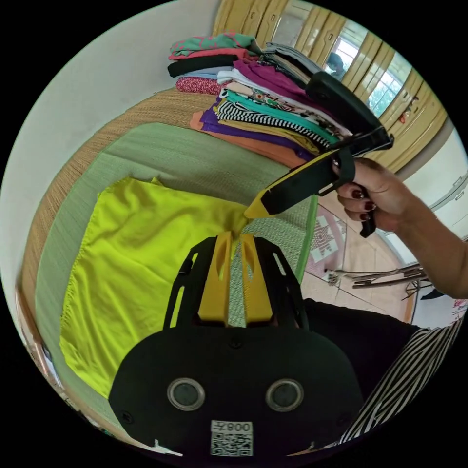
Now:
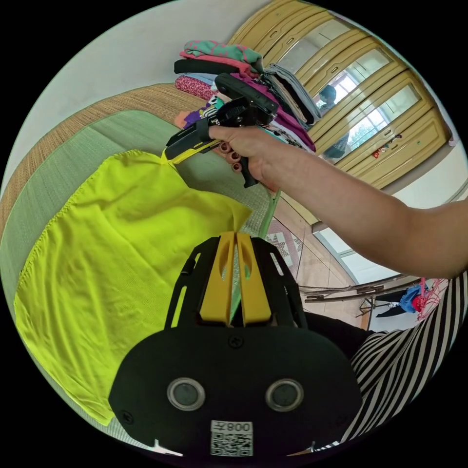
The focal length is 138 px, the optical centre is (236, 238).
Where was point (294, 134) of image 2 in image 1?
[322, 113]
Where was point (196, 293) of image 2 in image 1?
on the gripper
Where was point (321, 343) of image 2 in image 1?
on the gripper
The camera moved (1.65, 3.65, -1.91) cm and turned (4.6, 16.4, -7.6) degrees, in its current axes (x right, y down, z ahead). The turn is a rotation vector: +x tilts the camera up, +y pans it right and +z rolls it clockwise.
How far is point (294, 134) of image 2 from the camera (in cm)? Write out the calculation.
Match in image 1: (322, 113)
Lens distortion: too large to triangulate
Depth ≈ 31.8 cm
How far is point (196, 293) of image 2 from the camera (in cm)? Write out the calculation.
Match in image 1: it moves with the camera, so can't triangulate
Depth ≈ 7.3 cm
